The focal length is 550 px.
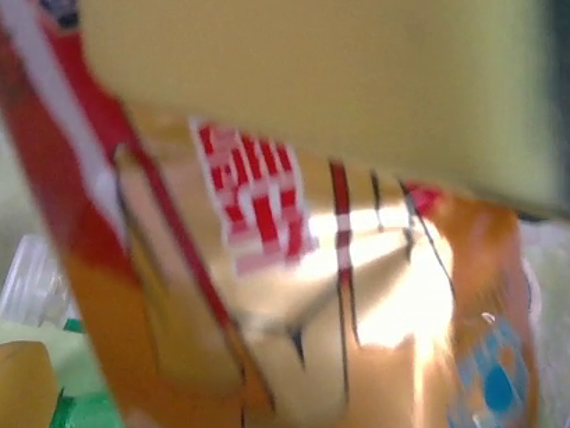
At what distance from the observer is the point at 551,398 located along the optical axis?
43.8 cm

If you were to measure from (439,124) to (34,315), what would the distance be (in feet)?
0.836

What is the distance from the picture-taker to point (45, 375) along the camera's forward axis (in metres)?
0.095

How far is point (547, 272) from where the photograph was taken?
19.03 inches

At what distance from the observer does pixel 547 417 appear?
1.406ft

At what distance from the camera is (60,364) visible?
284 millimetres

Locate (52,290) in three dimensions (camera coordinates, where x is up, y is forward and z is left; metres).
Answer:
(-0.033, 0.251, 0.103)

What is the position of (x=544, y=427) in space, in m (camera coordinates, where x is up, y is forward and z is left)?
(-0.164, 0.424, -0.200)

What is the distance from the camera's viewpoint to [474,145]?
31 mm

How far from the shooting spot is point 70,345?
0.289 metres

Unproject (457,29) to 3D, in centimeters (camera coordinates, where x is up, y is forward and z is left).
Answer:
(1.1, 3.0, -1.0)

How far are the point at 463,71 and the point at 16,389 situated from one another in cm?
8.4

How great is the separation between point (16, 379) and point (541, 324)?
45.6 cm

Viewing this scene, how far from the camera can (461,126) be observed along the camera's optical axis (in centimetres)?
3.1

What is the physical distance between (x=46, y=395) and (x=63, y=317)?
0.564 feet

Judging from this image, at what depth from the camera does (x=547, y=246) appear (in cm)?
49.6
